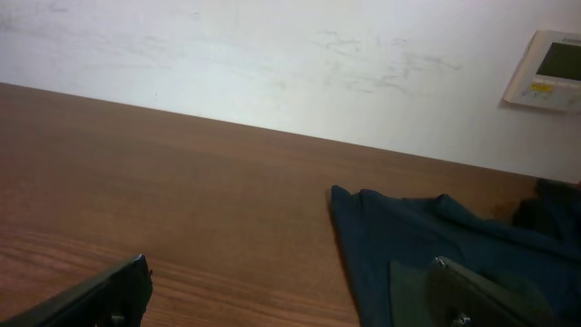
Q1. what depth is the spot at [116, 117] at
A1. 59.6 cm

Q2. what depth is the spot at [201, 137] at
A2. 57.2 cm

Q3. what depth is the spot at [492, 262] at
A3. 35.0 cm

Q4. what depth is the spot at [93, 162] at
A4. 45.1 cm

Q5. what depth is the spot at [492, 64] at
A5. 52.6 cm

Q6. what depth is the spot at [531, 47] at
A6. 49.8 cm

